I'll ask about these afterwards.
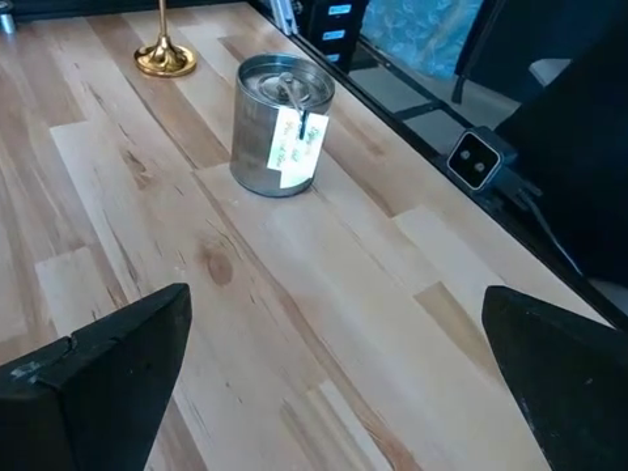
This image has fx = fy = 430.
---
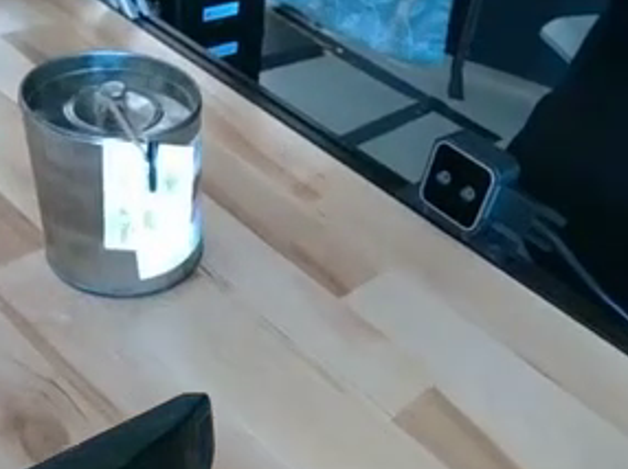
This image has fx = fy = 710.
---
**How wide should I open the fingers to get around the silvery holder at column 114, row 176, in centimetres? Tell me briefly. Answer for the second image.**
Maybe 7.4cm.

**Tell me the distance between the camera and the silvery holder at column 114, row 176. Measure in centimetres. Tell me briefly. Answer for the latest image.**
29.9cm.

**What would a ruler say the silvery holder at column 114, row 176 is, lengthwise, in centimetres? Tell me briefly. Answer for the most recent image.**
It comes to about 11.5cm.

